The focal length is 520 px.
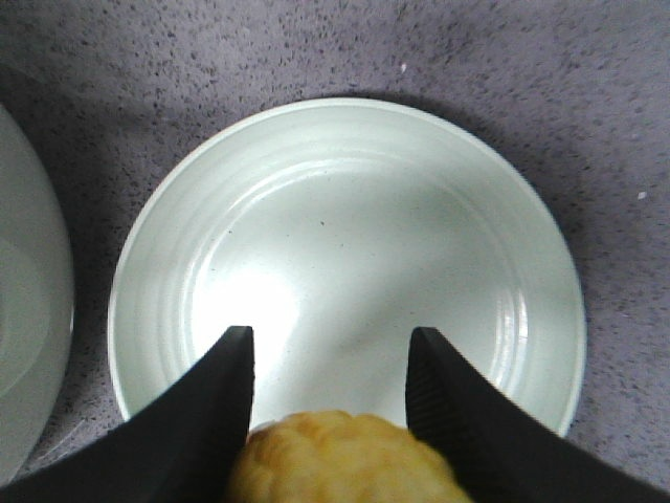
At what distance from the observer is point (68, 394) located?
0.257m

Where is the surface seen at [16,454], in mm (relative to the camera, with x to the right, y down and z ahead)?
(-131, 89, 210)

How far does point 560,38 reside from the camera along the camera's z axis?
9.52 inches

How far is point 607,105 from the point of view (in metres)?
0.243

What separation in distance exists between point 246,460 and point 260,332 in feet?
0.507

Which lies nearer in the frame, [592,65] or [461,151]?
[461,151]

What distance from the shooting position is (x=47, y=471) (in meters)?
0.063

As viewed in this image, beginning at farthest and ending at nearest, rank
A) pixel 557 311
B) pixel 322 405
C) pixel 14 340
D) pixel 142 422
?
1. pixel 322 405
2. pixel 557 311
3. pixel 14 340
4. pixel 142 422

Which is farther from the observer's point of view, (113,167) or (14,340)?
(113,167)

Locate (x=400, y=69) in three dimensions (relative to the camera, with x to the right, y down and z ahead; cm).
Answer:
(2.9, -7.6, 24.0)

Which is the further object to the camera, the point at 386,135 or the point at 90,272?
the point at 90,272

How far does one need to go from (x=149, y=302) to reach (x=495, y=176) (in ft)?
0.532

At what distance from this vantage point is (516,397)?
232 millimetres

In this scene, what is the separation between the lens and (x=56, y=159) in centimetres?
24.9

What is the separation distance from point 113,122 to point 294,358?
0.467 ft

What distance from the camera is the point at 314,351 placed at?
24.3 centimetres

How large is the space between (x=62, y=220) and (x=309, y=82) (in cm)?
12.3

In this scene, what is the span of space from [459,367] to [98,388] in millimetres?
218

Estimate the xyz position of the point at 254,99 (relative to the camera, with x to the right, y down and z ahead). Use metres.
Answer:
(-0.040, -0.064, 0.246)

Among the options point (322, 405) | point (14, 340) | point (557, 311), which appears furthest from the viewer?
point (322, 405)

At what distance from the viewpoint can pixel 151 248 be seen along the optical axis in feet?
0.754

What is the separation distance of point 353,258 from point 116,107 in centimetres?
13.4

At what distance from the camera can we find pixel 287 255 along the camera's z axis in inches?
9.54
